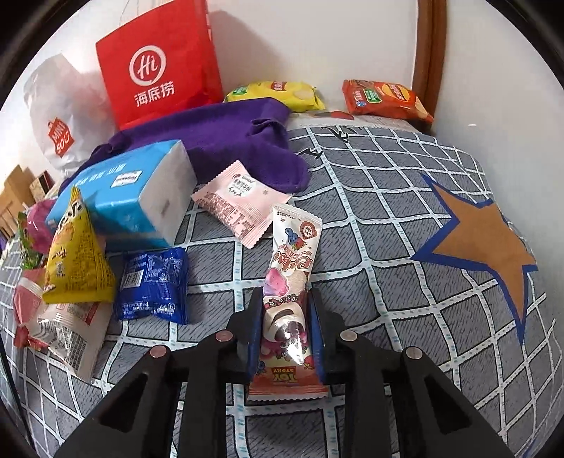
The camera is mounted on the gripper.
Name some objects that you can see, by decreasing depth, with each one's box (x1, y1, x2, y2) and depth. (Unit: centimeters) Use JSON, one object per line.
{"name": "orange chip bag", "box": [342, 80, 434, 123], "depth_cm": 33.1}
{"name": "yellow snack bag", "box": [225, 81, 325, 112], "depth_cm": 32.9}
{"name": "purple cloth", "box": [59, 98, 309, 195], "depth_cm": 20.7}
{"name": "pink snack packet", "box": [192, 160, 291, 249], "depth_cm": 15.7}
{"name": "blue snack packet", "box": [114, 248, 188, 324], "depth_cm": 11.4}
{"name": "blue tissue box", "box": [46, 140, 197, 252], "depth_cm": 11.2}
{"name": "white snack packet", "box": [248, 204, 328, 401], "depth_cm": 8.8}

